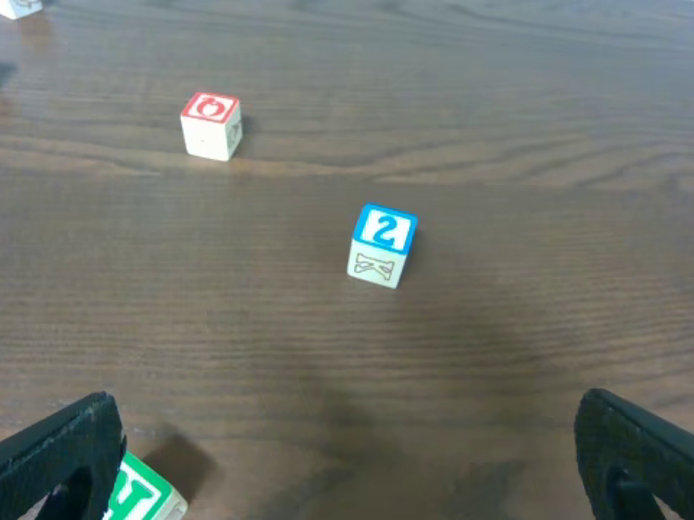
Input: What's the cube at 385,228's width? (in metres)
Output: 0.029 m
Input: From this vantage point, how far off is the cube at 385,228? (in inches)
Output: 9.7 in
